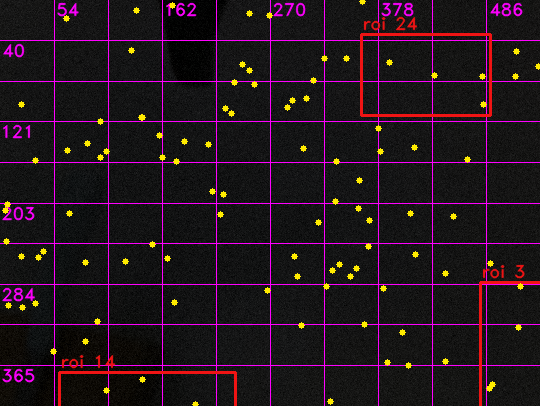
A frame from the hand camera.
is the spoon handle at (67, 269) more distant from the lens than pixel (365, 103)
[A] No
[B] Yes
A

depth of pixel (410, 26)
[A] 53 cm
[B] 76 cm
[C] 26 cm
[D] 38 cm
C

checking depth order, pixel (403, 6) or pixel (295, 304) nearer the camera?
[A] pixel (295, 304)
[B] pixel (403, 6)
A

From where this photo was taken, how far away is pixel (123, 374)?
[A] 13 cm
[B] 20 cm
B

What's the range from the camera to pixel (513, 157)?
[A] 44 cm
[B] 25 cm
B

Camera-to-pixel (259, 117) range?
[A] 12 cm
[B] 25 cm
B

